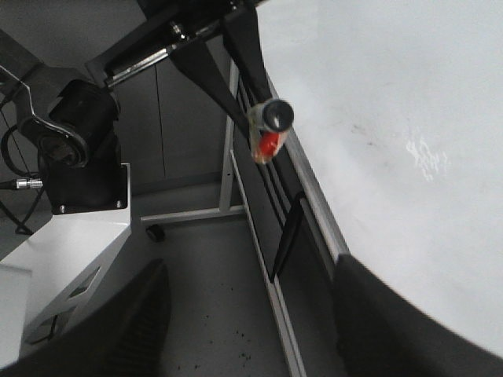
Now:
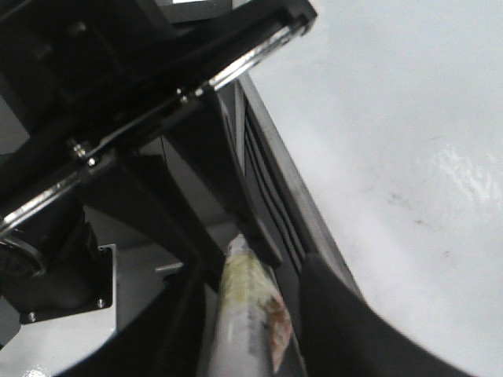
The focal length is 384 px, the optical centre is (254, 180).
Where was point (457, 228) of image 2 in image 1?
[395, 146]
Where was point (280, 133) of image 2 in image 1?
[271, 82]
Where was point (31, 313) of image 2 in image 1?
[62, 206]
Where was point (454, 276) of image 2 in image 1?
[389, 178]
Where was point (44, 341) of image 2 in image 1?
[71, 228]
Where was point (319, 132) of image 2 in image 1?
[303, 81]
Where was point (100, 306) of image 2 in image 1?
[118, 206]
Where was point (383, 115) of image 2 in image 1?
[354, 67]
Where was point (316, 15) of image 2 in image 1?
moved
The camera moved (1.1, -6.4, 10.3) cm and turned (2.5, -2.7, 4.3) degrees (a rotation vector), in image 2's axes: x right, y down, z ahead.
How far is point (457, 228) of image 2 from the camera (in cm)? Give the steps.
Match in image 1: (395, 146)
Lens distortion: small
With the camera's turn undone = (395, 146) rotated by (-2.5, 2.7, -4.3) degrees = (413, 151)
Parallax in y = 151 - 228 = -77 px
Pixels from centre = 151 - 180 = -29 px
Depth = (focal length × move down - pixels from centre × move ahead) / parallax = (384 × (-6.4) - (-29) × 10.3) / (-77) = (-2457.6 - (-298.7)) / (-77) = -2158.9 / (-77) = 28.0 cm
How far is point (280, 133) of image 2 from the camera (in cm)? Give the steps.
Match in image 1: (271, 82)
Lens distortion: small
With the camera's turn undone = (271, 82) rotated by (-2.5, 2.7, -4.3) degrees = (282, 98)
Parallax in y = 98 - 133 = -35 px
Pixels from centre = 98 - 180 = -82 px
Depth = (focal length × move down - pixels from centre × move ahead) / parallax = (384 × (-6.4) - (-82) × 10.3) / (-35) = (-2457.6 - (-844.6)) / (-35) = -1613 / (-35) = 46.1 cm
